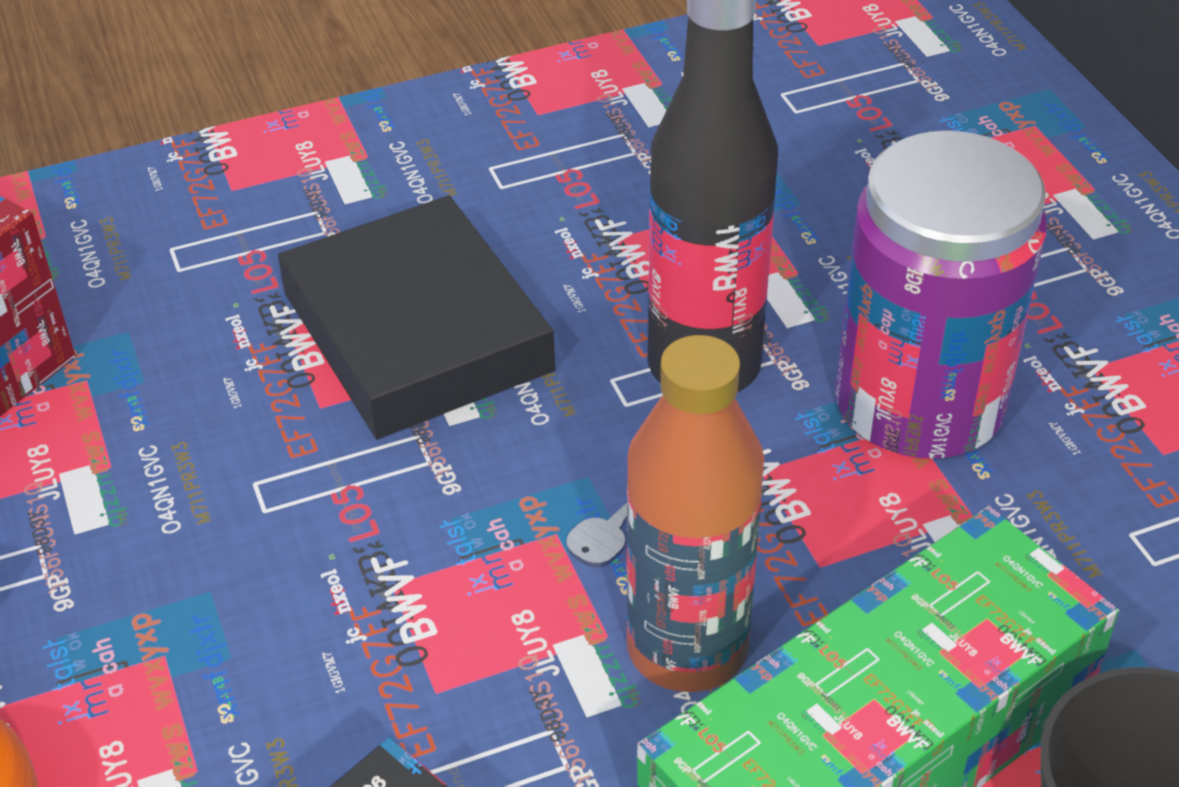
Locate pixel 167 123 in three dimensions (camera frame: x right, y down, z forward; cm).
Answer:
(-60.6, -38.7, 259.2)

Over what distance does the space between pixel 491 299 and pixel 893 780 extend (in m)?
0.35

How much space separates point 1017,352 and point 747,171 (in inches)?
6.32

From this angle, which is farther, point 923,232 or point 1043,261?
point 1043,261

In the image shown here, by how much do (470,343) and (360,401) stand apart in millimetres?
62

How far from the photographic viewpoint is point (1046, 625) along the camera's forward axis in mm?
739

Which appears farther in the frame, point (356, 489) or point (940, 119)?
point (940, 119)

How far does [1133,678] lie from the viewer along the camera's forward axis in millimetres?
707

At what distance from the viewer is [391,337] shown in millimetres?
916

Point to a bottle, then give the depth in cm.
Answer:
(693,522), 71.7 cm

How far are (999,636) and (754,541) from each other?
0.11m

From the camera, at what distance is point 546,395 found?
0.93 metres

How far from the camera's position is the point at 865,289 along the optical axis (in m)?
0.84

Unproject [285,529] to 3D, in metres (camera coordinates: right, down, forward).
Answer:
(-0.146, 0.065, 0.868)

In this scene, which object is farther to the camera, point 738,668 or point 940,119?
point 940,119

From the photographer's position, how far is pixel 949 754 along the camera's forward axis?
71.4 centimetres

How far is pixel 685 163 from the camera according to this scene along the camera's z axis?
2.711 ft

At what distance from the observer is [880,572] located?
845 millimetres
